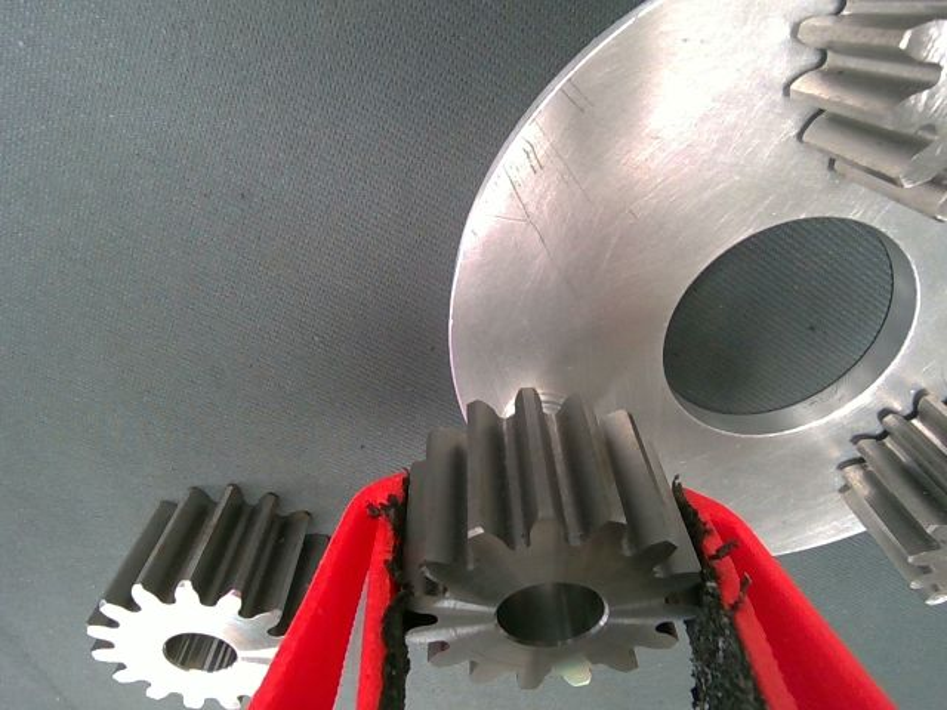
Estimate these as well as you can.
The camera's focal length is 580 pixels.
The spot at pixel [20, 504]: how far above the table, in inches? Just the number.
0.0
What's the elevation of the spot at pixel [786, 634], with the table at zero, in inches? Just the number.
2.7
